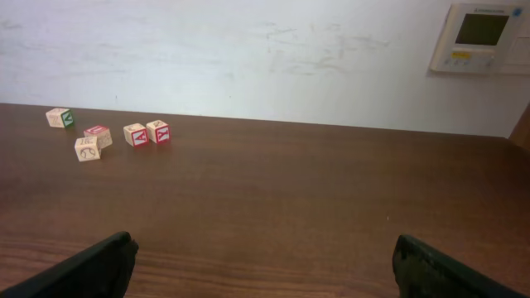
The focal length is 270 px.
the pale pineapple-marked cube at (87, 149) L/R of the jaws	left
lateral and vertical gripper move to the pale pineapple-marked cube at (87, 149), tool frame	left: 28.6 cm; down: 11.0 cm
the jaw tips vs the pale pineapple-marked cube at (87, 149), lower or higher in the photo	lower
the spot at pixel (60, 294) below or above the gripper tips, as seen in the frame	below
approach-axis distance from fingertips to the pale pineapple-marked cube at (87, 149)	31.7 cm
